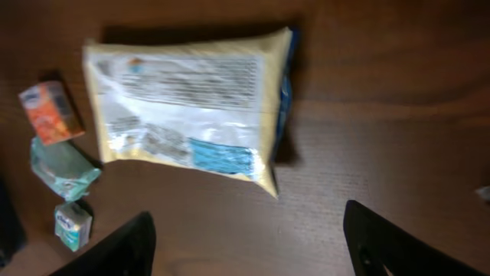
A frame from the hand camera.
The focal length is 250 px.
1. how much do we shift the wrist sideways to center the fingers on the cream snack bag at (189, 100)
Give it in mm. No need to be exact.
43 mm to the left
2. From the camera, how far is the cream snack bag at (189, 100)? Give it in mm. No need to be exact.
197 mm
3. In the tool frame, what's the up-or-down component of the offset to the cream snack bag at (189, 100) from the tool axis? Give it in mm. No need to be exact.
16 mm up
